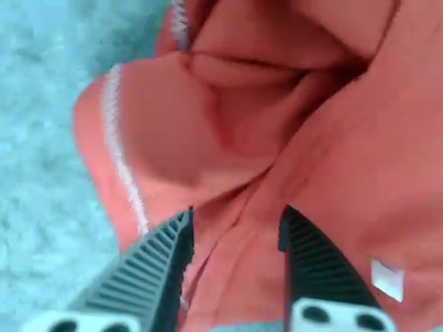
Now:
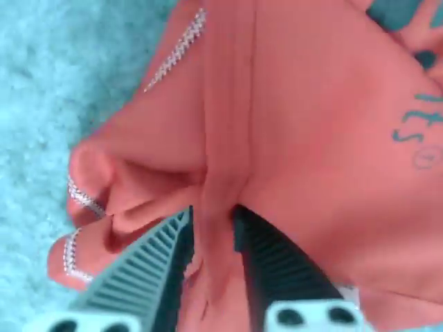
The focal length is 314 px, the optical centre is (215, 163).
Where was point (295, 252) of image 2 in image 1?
on the gripper
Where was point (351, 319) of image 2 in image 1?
on the gripper
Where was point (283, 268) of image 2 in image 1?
on the gripper
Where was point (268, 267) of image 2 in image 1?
on the gripper
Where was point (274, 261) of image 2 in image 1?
on the gripper
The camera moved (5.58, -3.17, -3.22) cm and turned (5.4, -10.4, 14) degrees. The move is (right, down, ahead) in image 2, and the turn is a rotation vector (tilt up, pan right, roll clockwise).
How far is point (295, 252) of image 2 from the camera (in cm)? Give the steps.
In image 1: it moves with the camera, so can't triangulate
Estimated depth ~ 10.2 cm
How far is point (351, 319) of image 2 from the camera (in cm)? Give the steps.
In image 1: it moves with the camera, so can't triangulate
Estimated depth ~ 7.4 cm
